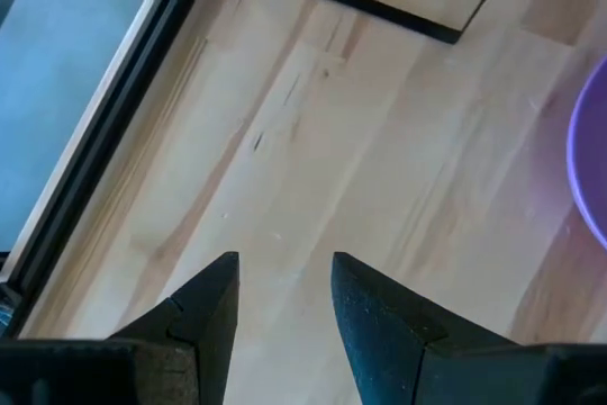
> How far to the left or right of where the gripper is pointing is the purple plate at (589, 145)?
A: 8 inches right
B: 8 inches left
A
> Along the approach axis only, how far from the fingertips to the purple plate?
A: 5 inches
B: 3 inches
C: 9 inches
A
